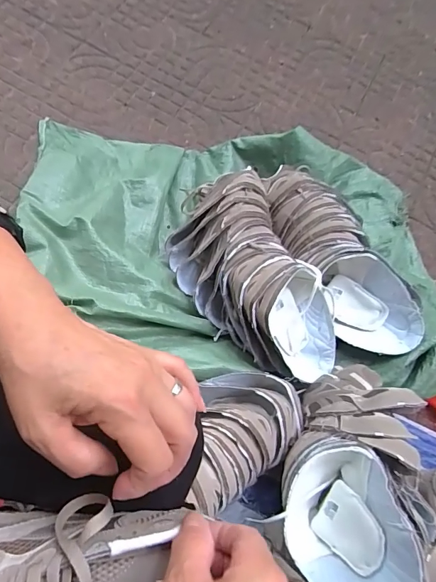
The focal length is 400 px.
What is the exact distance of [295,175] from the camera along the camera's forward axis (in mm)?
900

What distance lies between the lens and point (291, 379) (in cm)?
74.9

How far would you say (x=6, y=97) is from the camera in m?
1.058

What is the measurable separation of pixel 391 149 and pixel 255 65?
449mm

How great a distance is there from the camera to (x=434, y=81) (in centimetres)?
130.8

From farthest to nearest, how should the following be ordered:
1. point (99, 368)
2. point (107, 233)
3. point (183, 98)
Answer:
point (183, 98) > point (107, 233) > point (99, 368)

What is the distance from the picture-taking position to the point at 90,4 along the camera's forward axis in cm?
130.4

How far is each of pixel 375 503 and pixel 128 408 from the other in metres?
0.447

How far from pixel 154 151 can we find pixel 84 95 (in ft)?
0.955

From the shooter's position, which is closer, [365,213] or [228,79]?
[365,213]

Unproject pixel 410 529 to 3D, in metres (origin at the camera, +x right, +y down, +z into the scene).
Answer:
(0.206, 0.263, 0.425)

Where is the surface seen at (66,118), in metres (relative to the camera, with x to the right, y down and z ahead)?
(-0.401, -0.433, 1.057)

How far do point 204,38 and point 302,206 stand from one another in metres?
0.738

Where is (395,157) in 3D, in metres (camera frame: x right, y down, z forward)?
(0.453, -0.332, 1.177)

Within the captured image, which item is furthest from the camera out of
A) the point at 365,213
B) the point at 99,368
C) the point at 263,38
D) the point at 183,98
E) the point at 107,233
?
the point at 263,38

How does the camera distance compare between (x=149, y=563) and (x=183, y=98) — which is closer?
(x=149, y=563)

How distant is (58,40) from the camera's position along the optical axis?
1.205 meters

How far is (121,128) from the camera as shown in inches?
42.48

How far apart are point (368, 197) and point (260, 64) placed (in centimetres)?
53.4

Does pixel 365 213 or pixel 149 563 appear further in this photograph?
pixel 365 213

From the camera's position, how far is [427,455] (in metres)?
0.816

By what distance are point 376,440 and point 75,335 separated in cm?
49.9

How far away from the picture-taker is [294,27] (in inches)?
53.26
